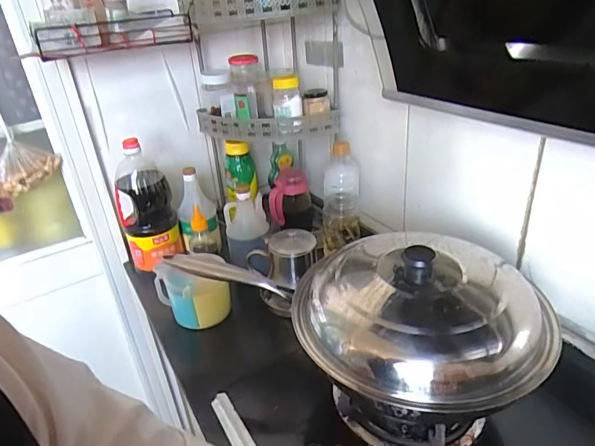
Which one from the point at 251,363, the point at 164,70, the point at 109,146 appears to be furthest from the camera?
the point at 251,363

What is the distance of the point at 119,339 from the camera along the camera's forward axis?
103.7 centimetres

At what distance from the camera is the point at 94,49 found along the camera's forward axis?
0.731m

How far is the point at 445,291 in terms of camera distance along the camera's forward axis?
50.5 centimetres

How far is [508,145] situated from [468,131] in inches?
2.57

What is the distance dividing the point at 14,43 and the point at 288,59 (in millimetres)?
597

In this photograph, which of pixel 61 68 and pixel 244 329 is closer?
pixel 61 68

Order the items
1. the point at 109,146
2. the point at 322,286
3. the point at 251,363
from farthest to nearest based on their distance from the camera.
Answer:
1. the point at 251,363
2. the point at 109,146
3. the point at 322,286

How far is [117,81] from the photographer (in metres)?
0.843

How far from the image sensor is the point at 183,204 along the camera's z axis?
36.94 inches

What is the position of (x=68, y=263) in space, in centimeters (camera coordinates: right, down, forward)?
(-52.9, 9.3, 99.3)

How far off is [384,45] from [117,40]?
448mm

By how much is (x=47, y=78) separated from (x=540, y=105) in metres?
0.901

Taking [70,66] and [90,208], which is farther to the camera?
[90,208]

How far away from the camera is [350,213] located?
2.950 feet

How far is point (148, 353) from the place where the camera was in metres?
1.042

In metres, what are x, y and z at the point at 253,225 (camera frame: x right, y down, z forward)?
(-0.087, 0.006, 0.857)

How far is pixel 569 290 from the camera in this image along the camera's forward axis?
2.023ft

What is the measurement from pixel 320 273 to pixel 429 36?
1.166 feet

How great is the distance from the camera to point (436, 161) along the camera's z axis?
788mm

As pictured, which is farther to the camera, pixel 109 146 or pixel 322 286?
pixel 109 146

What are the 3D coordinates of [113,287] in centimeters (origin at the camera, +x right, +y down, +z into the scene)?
(-43.6, 15.3, 102.0)

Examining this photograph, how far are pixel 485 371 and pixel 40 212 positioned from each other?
3.003 ft
